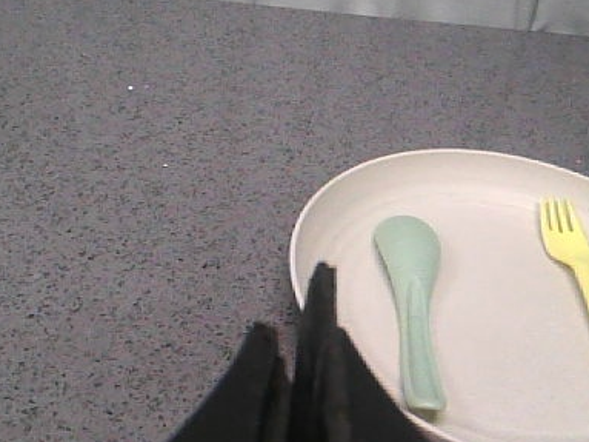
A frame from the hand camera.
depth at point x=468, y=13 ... 27.8 in
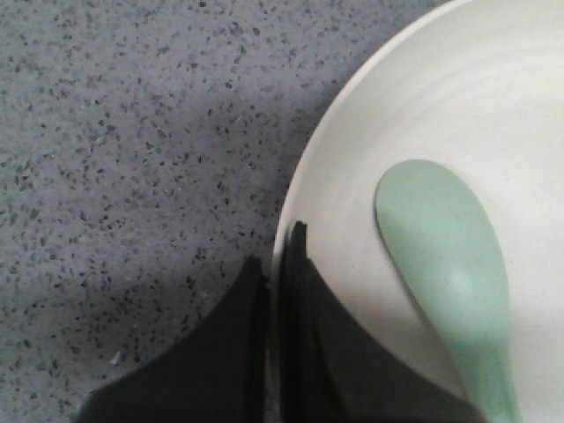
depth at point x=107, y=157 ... 6.4 in
